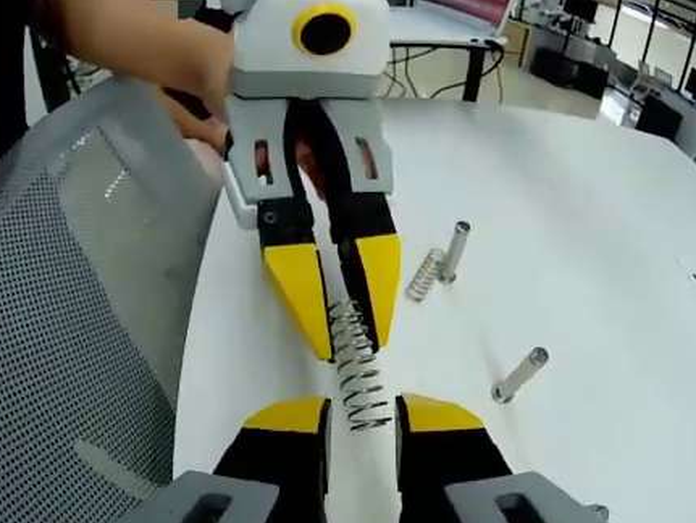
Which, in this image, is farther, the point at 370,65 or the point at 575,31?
the point at 575,31

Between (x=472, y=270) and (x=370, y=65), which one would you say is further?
(x=472, y=270)

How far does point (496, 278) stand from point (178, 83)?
30.7cm

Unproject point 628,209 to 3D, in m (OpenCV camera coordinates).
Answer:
(0.417, -0.073, 0.378)

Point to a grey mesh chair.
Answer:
(46, 338)

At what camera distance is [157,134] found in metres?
0.282

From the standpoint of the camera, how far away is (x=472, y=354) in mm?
231

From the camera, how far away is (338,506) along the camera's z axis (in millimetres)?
160

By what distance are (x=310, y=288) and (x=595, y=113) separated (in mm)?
4650

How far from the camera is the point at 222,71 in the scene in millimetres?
177

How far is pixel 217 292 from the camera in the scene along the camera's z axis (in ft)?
0.865

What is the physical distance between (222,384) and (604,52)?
6021mm

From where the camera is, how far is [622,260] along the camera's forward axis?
0.991 ft

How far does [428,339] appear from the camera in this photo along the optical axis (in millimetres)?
241

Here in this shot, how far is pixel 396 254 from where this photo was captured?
14.8 centimetres

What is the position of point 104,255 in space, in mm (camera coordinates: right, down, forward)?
(-178, -2, 204)

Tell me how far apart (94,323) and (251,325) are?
117mm

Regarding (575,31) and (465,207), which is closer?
(465,207)
